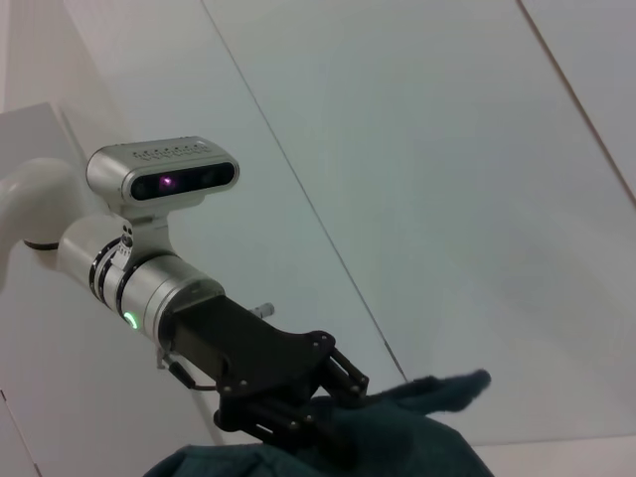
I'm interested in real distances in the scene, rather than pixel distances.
From pixel 315,108 to pixel 216,124 it is 225 mm.
The Euclidean distance from pixel 308,187 to pixel 23,122 measures 976 mm.
From where the picture was taken, pixel 23,122 is about 1404 mm away.
The photo places pixel 308,187 at a depth of 733 mm.
Between pixel 492,113 and pixel 402,295, the one more in the foreground is pixel 492,113.
